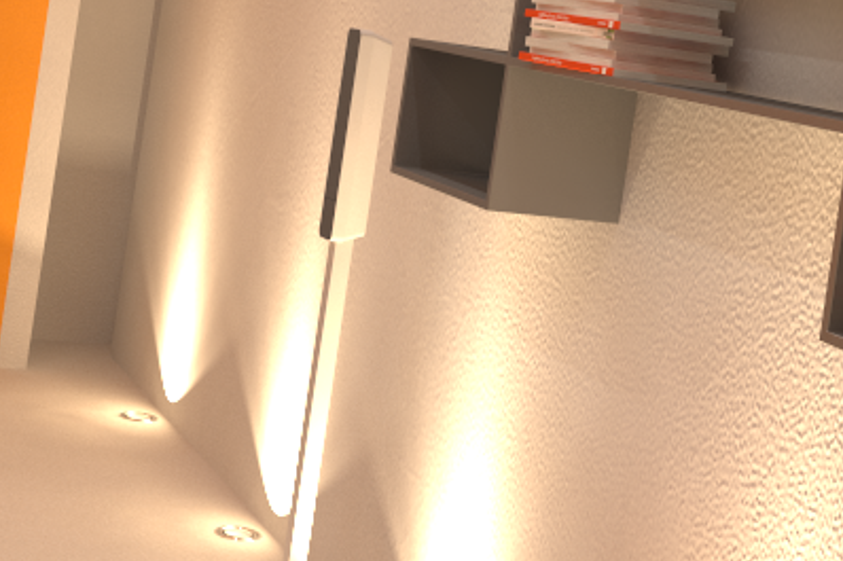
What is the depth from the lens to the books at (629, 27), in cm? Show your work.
Edge pixels: (531, 21), (728, 36)
True size parallel to the image plane: about 31.7 cm
Size in pixels = sqrt((728 - 531)^2 + (36 - 21)^2) = 198 px
Focal length: about 1880 px
Depth = focal length * true size / size in pixels = 1880 * 31.7 / 198 = 301.0 cm
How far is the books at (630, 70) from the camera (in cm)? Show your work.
Edge pixels: (519, 56), (715, 79)
True size parallel to the image plane: about 31.7 cm
Size in pixels = sqrt((715 - 519)^2 + (79 - 56)^2) = 197 px
Depth = focal length * true size / size in pixels = 1880 * 31.7 / 197 = 302.5 cm
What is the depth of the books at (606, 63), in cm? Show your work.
Edge pixels: (521, 55), (715, 78)
True size parallel to the image plane: about 31.5 cm
Size in pixels = sqrt((715 - 521)^2 + (78 - 55)^2) = 195 px
Depth = focal length * true size / size in pixels = 1880 * 31.5 / 195 = 303.7 cm
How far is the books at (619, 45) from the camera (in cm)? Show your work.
Edge pixels: (526, 37), (712, 54)
True size parallel to the image plane: about 29.9 cm
Size in pixels = sqrt((712 - 526)^2 + (54 - 37)^2) = 187 px
Depth = focal length * true size / size in pixels = 1880 * 29.9 / 187 = 300.6 cm
